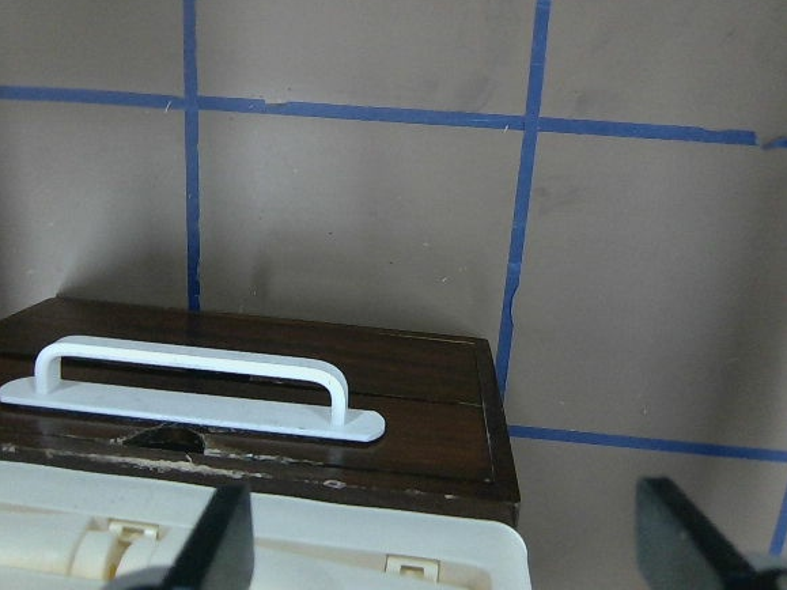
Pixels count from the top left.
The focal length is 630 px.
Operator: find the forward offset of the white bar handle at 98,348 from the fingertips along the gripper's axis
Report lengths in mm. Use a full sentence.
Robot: The along-axis distance from the fingertips to the white bar handle at 98,348 works out to 165 mm.
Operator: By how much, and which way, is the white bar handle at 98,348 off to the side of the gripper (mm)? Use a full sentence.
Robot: The sideways correction needed to align the end effector with the white bar handle at 98,348 is 166 mm left.
